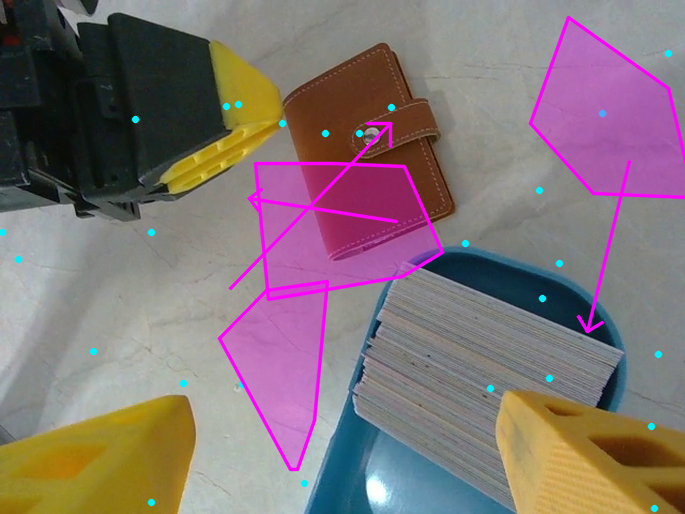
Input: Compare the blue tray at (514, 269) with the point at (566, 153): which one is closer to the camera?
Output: The blue tray at (514, 269)
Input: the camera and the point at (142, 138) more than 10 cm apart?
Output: Yes
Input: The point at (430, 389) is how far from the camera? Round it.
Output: 17 cm
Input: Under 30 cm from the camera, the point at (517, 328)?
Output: Yes
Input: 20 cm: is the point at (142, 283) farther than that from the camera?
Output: Yes
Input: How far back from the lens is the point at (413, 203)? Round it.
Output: 22 cm
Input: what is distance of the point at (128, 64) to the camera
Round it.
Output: 15 cm
